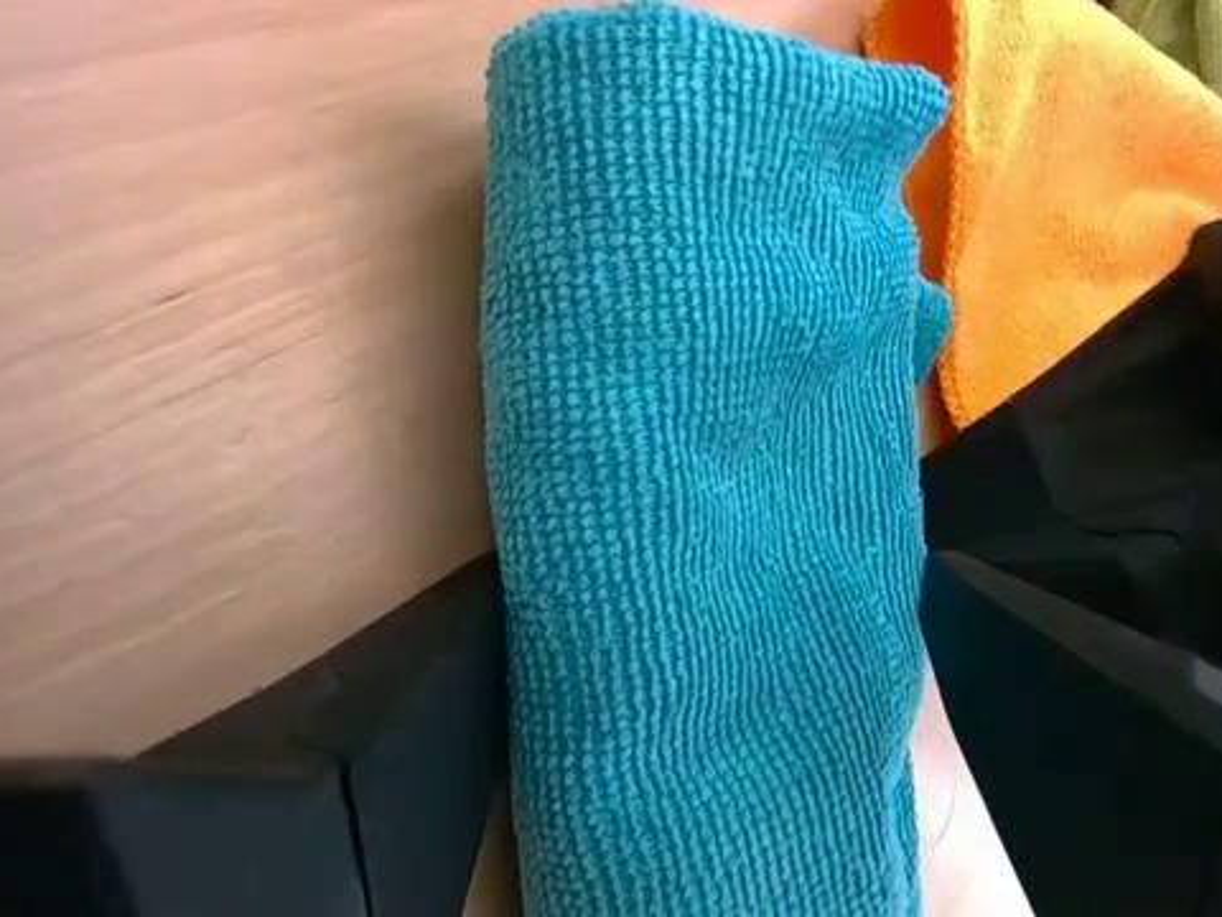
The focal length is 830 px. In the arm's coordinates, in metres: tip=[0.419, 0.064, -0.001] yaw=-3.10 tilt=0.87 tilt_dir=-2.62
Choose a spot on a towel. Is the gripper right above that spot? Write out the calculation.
Towel: pixel (706, 434)
Where the gripper would land: (714, 599)
Gap right in the image ≈ -0.013 m
Gap up in the image ≈ 0.021 m
Image right, in the arm's axes = (cos(yaw), sin(yaw)) = (cos(-3.10), sin(-3.10)) = (-0.999, -0.042)
Image up, in the arm's axes = (-sin(yaw), cos(yaw)) = (0.042, -0.999)
Move = gap right × image right + gap up × image up = -0.013 × (-0.999, -0.042) + 0.021 × (0.042, -0.999) = (0.014, -0.020) m
Target = tip + move = (0.419, 0.064) + (0.014, -0.020) = (0.433, 0.044) m
Distance to move = √(0.014² + (-0.020)²) = 0.024 m
Lined up (within 0.02 m)? 0.024 ≥ 0.02, so no
